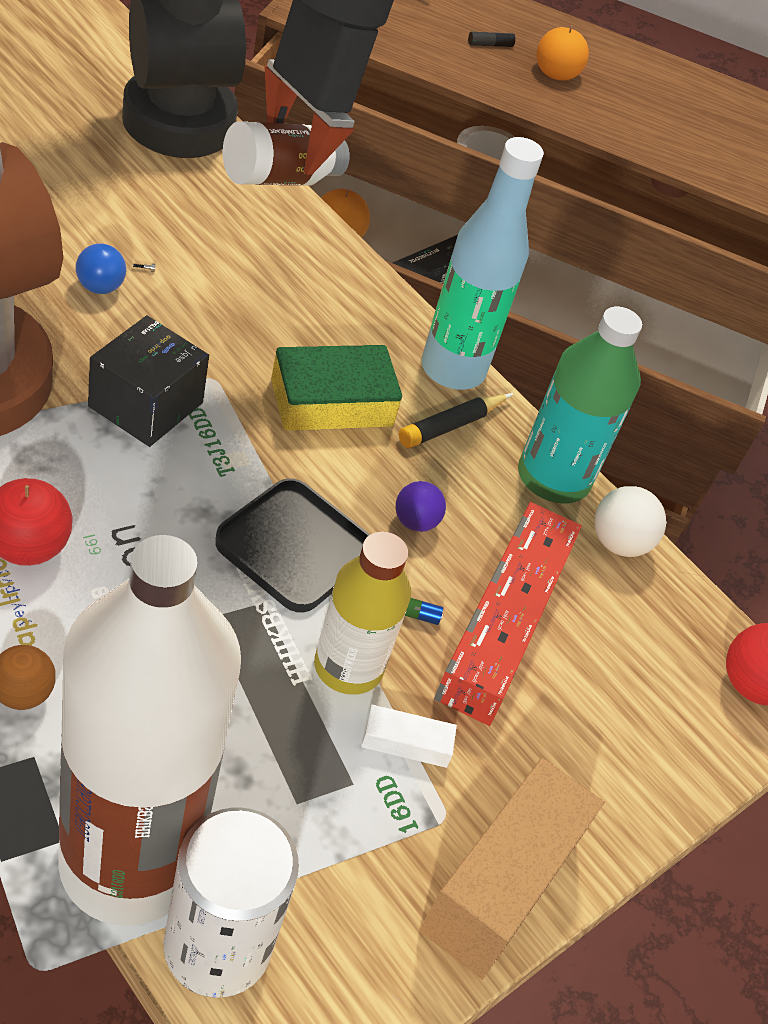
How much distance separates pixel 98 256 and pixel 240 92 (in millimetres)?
769

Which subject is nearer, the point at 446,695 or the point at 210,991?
the point at 210,991

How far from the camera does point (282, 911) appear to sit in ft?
2.435

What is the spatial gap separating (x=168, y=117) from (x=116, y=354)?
0.354 meters

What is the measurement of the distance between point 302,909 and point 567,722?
24.6cm

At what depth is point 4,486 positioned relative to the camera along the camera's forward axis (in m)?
0.953

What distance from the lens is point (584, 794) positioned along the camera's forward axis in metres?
0.873

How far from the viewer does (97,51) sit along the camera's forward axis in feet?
4.597

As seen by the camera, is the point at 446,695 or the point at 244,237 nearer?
the point at 446,695

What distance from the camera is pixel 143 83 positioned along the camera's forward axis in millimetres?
1262

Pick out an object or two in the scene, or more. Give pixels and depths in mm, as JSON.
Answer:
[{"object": "ball", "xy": [25, 677], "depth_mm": 874}, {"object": "box", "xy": [147, 380], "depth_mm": 1038}]

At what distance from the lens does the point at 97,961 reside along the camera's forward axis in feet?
5.236

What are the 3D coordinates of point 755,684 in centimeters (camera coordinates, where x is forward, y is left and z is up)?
(99.3, -27.3, -12.7)

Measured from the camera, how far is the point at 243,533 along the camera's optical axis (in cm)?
103.1

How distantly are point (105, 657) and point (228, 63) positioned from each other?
78.8 centimetres

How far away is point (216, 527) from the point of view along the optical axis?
3.389 ft

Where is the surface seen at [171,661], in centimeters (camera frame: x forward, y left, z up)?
(63.7, 10.0, -7.0)

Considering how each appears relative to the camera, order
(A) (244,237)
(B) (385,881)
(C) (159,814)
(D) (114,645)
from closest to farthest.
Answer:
(D) (114,645)
(C) (159,814)
(B) (385,881)
(A) (244,237)
